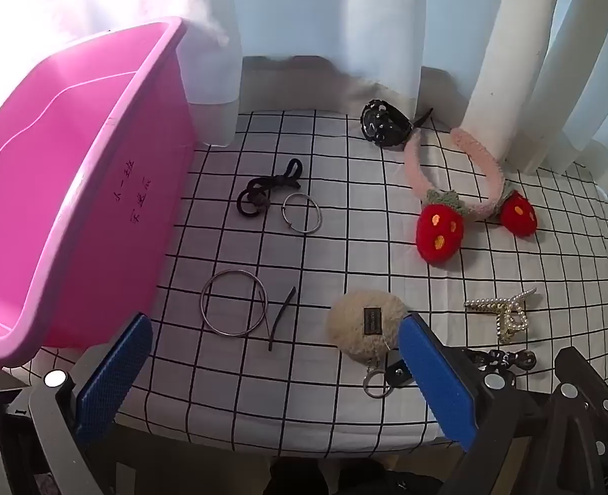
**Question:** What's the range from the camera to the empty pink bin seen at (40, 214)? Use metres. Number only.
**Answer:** 0.302

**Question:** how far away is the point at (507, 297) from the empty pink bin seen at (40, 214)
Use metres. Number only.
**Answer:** 0.609

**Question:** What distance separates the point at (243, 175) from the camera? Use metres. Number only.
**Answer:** 0.372

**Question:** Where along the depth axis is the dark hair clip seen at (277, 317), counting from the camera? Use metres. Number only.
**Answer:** 0.299

